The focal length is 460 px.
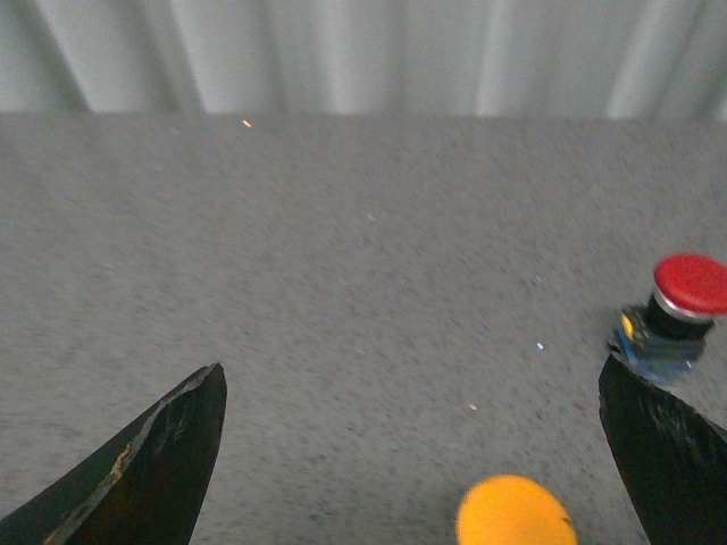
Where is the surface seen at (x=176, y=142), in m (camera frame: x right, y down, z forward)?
(-0.210, -0.154, 0.508)

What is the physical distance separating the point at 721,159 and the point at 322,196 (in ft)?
1.252

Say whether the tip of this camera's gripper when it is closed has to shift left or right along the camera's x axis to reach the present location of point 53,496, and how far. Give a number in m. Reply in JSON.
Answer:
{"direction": "left", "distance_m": 0.053}

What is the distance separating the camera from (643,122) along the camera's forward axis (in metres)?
0.489

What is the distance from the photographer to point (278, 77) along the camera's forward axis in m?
0.530

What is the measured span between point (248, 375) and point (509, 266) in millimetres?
202

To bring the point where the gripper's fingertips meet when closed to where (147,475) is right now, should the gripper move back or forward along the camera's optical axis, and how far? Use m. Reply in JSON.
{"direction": "back", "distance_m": 0.033}

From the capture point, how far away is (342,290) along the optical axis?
330mm

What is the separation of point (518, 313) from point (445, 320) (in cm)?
5.0

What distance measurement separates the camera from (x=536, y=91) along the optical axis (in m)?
0.491

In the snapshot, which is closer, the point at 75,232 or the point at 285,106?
the point at 75,232

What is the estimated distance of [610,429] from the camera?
9.5 cm

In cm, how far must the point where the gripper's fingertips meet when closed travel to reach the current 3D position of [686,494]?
5.4

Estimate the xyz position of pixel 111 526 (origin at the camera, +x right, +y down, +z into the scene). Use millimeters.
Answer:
(-35, 34, 62)

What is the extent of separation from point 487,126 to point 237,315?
13.61 inches

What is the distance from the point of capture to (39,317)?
32.8 cm

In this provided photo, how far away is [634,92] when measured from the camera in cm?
47.4

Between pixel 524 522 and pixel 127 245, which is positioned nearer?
pixel 524 522

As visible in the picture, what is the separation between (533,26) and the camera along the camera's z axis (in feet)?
1.461

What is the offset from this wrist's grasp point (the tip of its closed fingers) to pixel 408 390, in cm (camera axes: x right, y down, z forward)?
(1.7, 4.7, 16.7)

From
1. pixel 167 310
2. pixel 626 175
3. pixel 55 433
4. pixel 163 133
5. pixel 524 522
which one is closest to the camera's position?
pixel 524 522

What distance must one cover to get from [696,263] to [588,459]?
0.113 m

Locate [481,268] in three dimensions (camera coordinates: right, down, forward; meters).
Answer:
(0.088, -0.008, 0.339)

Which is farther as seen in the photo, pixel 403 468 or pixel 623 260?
pixel 623 260

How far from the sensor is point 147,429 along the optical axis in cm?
7.5

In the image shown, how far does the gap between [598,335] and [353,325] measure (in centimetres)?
15.8

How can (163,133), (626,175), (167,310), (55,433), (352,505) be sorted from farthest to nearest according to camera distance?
(163,133), (626,175), (167,310), (55,433), (352,505)
